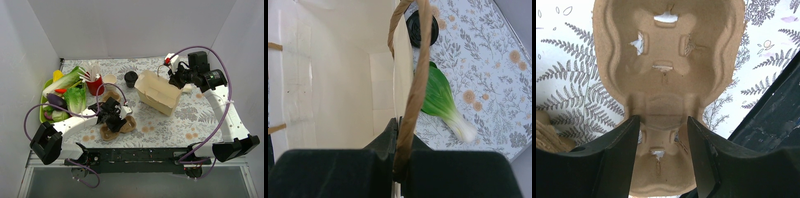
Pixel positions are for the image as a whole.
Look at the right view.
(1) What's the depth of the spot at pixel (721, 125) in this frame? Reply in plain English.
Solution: The z-distance from the camera to the spot at pixel (721, 125) is 21 cm.
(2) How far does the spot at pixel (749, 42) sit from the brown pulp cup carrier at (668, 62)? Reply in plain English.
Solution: Straight-line distance, the brown pulp cup carrier at (668, 62) to the spot at pixel (749, 42): 9 cm.
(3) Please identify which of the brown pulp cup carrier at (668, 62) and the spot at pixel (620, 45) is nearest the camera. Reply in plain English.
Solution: Looking at the brown pulp cup carrier at (668, 62) and the spot at pixel (620, 45), what sits nearer the lens is the spot at pixel (620, 45).
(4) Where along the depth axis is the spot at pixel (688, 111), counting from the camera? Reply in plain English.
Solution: Relative to the camera, the spot at pixel (688, 111) sits at a depth of 14 cm.
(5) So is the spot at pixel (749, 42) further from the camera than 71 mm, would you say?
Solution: Yes
